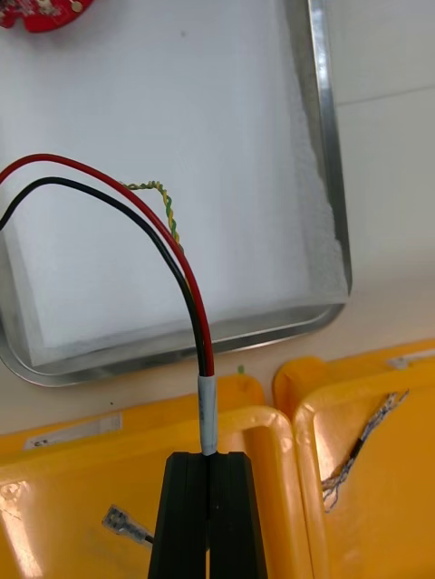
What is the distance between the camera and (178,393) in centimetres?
29.9

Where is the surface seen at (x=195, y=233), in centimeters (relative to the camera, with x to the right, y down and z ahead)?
(-1.1, -4.2, 27.0)

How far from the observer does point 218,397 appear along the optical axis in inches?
10.95

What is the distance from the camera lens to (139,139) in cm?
25.3

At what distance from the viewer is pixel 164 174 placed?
0.259m

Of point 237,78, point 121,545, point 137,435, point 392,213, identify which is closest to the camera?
point 137,435

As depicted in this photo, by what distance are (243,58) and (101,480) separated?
0.353 meters

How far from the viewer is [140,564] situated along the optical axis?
32.6 cm

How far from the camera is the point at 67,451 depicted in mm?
227

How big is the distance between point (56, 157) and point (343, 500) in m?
0.387

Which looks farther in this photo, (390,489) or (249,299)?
(390,489)

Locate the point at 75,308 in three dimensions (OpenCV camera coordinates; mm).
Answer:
(-102, 15, 271)

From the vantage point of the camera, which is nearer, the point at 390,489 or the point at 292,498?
the point at 292,498

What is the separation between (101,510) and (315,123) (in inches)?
14.09

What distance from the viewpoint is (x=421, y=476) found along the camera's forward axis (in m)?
0.343

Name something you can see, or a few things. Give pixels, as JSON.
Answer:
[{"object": "white sleeve", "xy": [208, 407]}]

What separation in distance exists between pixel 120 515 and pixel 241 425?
0.168 metres

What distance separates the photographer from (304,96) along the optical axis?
9.82 inches
